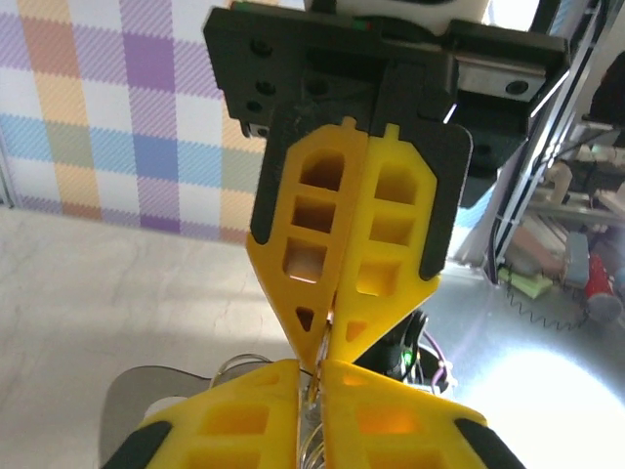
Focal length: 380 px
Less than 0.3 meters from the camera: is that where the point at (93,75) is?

No.

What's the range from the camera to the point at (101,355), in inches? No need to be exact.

19 inches.

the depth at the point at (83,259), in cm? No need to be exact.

65 centimeters.

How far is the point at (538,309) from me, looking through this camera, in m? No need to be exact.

0.69 meters.

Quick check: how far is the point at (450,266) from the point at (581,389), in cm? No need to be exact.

30 centimeters.

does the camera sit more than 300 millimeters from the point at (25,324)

Yes.

